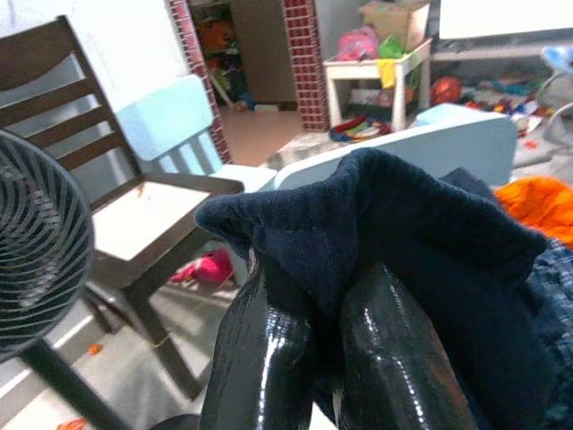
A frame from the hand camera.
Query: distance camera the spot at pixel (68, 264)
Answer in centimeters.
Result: around 43.9 cm
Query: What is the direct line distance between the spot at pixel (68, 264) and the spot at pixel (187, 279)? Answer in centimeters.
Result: around 89.4 cm
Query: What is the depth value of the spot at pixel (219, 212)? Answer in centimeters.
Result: around 7.7 cm
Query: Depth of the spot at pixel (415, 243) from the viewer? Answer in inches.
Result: around 4.0 in
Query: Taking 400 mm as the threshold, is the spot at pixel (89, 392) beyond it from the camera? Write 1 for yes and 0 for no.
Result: 1
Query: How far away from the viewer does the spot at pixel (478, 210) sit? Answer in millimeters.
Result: around 99 mm
